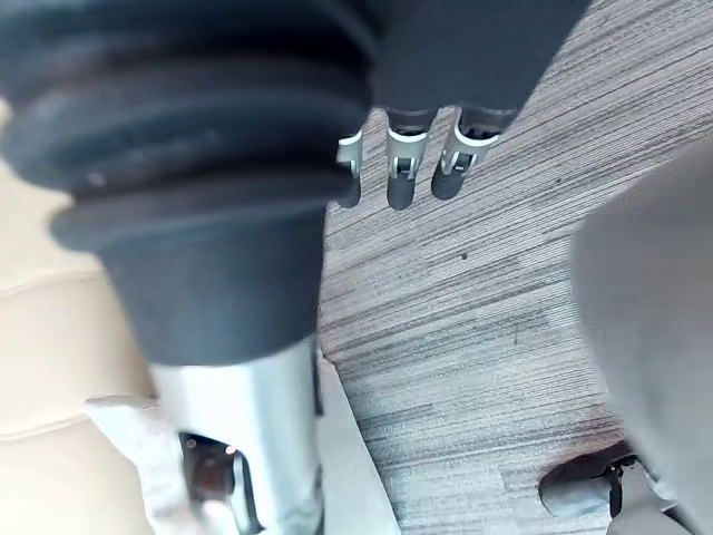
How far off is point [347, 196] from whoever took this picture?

About 6.0 centimetres

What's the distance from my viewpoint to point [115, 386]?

About 43.2 centimetres

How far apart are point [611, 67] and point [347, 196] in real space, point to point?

About 70.0 centimetres

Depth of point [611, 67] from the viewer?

About 52.2 centimetres

